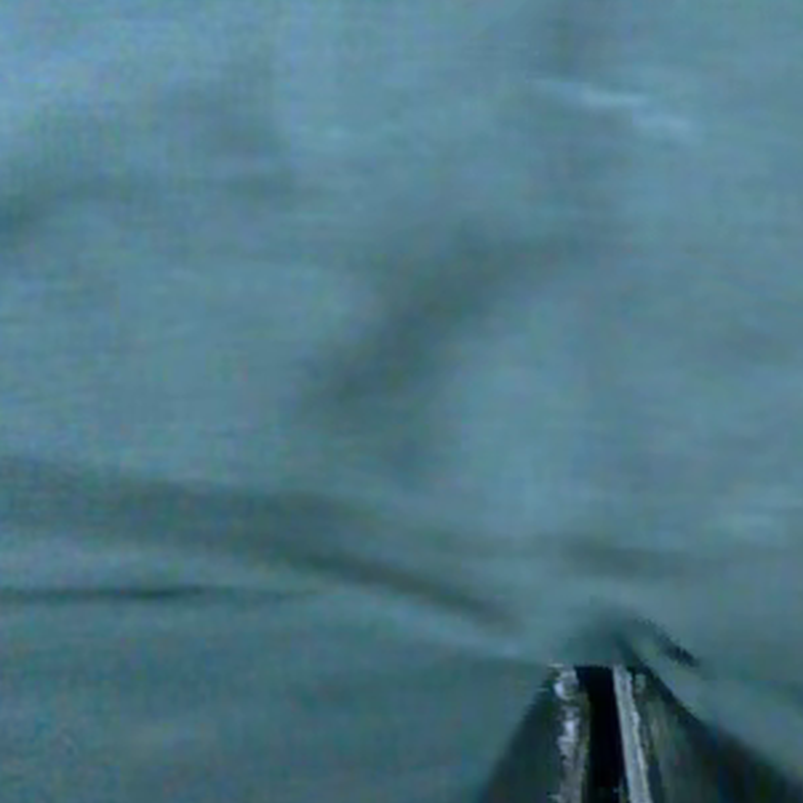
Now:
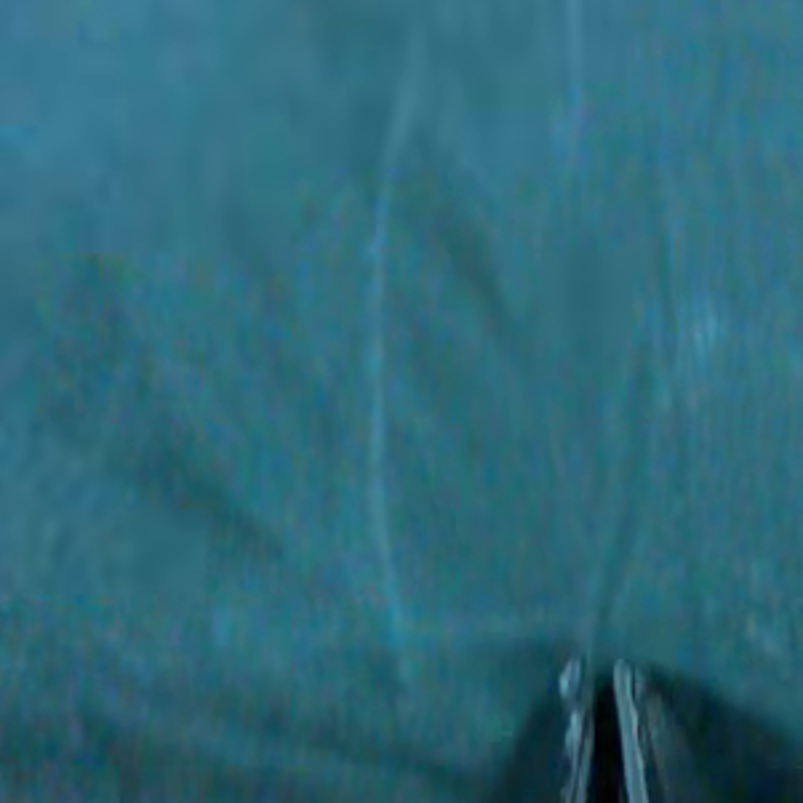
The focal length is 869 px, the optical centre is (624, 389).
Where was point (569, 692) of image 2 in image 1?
on the gripper
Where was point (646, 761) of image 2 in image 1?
on the gripper
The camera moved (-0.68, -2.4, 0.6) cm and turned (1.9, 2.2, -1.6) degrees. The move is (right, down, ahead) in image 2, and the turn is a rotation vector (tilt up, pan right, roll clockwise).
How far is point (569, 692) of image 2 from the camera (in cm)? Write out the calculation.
Same point in image 1: it moves with the camera, so can't triangulate
Estimated depth ~ 8.4 cm
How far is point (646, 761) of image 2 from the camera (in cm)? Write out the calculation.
Same point in image 1: it moves with the camera, so can't triangulate
Estimated depth ~ 6.9 cm
